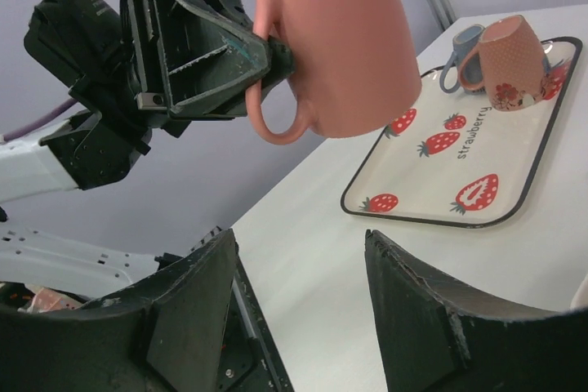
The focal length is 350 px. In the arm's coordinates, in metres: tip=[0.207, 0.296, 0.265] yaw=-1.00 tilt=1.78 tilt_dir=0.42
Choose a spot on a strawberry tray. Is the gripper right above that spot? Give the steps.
Strawberry tray: pixel (445, 175)
Going straight down, the gripper lands: below the picture
Offset right in the picture ≈ 0.074 m
Offset up in the picture ≈ 0.296 m
Picture right, in the arm's axes = (cos(yaw), sin(yaw)) = (cos(-1.00), sin(-1.00)) = (0.540, -0.841)
Picture up, in the arm's axes = (-sin(yaw), cos(yaw)) = (0.841, 0.540)
Move = offset right * picture right + offset up * picture up = 0.074 * (0.540, -0.841) + 0.296 * (0.841, 0.540) = (0.289, 0.098) m
Target = tip + move = (0.207, 0.296) + (0.289, 0.098) = (0.496, 0.394) m
Distance to move = sqrt(0.289^2 + 0.098^2) = 0.305 m
Lined up (within 0.02 m)? 0.305 >= 0.02, so no
